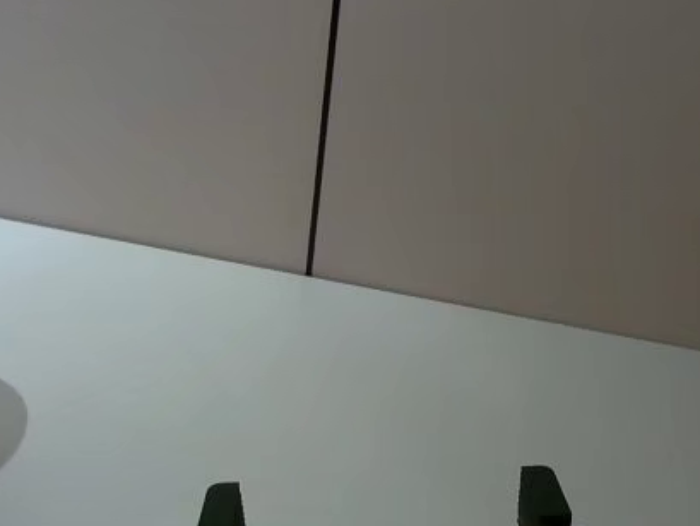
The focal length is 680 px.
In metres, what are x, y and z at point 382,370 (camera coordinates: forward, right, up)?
(0.419, 0.020, -0.068)

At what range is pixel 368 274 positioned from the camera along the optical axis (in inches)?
18.29

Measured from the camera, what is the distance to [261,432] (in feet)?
1.219

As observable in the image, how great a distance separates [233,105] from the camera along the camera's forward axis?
41.4cm

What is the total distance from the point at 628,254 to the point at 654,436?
11.3 centimetres

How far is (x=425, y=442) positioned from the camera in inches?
14.96

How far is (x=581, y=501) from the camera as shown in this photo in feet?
1.186

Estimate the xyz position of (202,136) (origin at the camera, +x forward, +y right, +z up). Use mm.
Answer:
(429, -92, 79)

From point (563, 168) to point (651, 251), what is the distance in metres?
0.081

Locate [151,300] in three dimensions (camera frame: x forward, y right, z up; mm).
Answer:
(444, -130, -25)

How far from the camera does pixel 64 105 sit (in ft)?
1.424

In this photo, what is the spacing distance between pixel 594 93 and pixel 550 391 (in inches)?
7.17

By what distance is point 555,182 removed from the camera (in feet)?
1.321

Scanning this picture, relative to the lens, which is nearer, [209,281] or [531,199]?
[531,199]

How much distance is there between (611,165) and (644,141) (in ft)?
0.071

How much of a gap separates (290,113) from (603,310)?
0.797 ft

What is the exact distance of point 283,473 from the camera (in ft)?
1.160

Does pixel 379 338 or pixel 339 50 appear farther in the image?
pixel 379 338

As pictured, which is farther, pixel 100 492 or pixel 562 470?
pixel 562 470

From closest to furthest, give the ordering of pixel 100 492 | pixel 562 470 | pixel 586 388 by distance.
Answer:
pixel 100 492 < pixel 562 470 < pixel 586 388

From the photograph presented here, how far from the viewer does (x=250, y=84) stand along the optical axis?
0.405 metres

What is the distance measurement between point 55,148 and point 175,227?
0.092 m

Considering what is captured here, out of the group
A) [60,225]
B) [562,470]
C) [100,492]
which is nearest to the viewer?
[100,492]
